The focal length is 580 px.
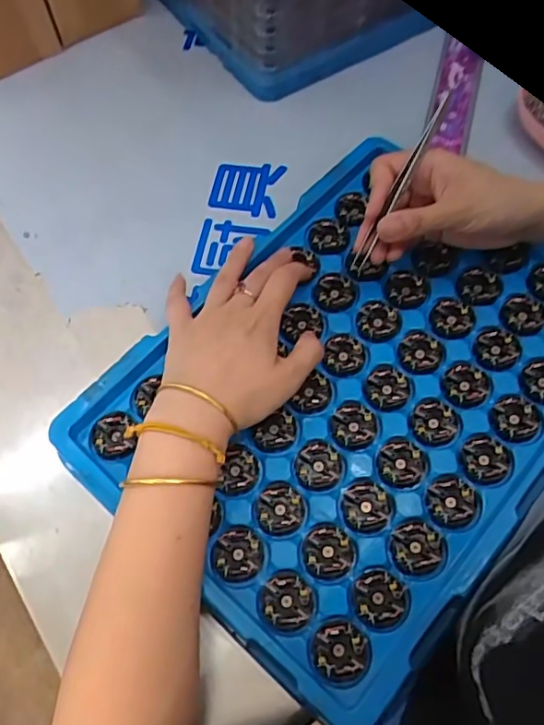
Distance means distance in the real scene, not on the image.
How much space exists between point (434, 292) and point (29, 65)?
468 millimetres

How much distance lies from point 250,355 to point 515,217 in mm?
209

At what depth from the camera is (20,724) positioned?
1.00 m

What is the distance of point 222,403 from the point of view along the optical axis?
353 millimetres

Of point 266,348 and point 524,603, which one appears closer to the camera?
point 524,603

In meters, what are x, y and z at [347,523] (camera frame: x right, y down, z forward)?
(0.048, 0.102, 0.368)

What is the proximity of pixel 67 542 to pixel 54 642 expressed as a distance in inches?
2.37

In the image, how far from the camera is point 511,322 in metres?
0.43

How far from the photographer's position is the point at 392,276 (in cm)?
44.9

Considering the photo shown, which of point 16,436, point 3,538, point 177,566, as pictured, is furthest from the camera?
point 16,436

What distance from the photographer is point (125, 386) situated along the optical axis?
410mm

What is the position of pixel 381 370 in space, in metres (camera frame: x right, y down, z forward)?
(0.079, 0.006, 0.416)

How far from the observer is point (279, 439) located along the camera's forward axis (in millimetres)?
394

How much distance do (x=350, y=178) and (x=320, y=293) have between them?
11.7 centimetres

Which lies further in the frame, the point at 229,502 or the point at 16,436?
the point at 16,436

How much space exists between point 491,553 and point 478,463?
0.06 metres

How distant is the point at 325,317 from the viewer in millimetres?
438

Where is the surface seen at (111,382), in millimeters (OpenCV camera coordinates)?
(-113, 14, 406)

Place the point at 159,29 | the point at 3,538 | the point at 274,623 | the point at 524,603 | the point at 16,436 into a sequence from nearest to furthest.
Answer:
1. the point at 524,603
2. the point at 274,623
3. the point at 3,538
4. the point at 16,436
5. the point at 159,29

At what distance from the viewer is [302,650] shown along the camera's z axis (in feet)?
1.11

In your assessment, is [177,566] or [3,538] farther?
[3,538]

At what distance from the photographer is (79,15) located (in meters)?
0.61

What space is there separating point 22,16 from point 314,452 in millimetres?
513
